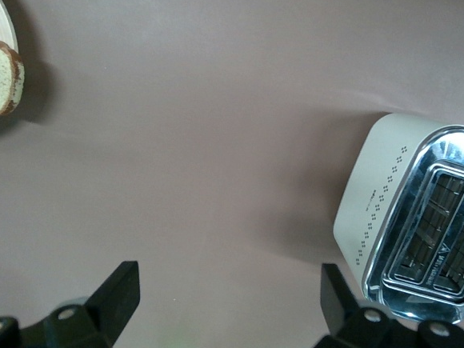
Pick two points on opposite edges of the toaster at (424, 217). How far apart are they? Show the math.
Actual span ≈ 24.5 cm
Endpoints: (404, 317), (443, 124)
Span in the image = √((443 - 404)² + (317 - 124)²) = 197 px
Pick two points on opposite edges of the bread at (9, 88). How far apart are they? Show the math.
Actual span ≈ 9.2 cm
Endpoints: (9, 48), (9, 113)
Span in the image = 113 - 48 = 65 px
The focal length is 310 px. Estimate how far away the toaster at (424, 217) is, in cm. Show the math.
Depth = focal length × actual span / span in the image = 310 × 24.5 / 197 = 38.6 cm
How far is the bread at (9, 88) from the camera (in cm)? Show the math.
Depth = focal length × actual span / span in the image = 310 × 9.2 / 65 = 43.9 cm
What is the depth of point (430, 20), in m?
0.475
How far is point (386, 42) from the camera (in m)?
0.483
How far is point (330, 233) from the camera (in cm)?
55.7
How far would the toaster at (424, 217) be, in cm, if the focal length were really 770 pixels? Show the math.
Depth = focal length × actual span / span in the image = 770 × 24.5 / 197 = 95.8 cm
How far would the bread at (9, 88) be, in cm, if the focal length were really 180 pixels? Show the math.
Depth = focal length × actual span / span in the image = 180 × 9.2 / 65 = 25.5 cm
